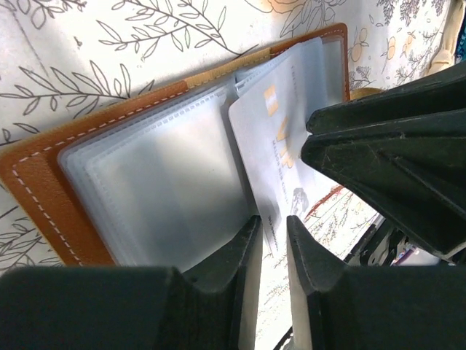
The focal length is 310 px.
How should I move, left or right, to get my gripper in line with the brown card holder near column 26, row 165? Left
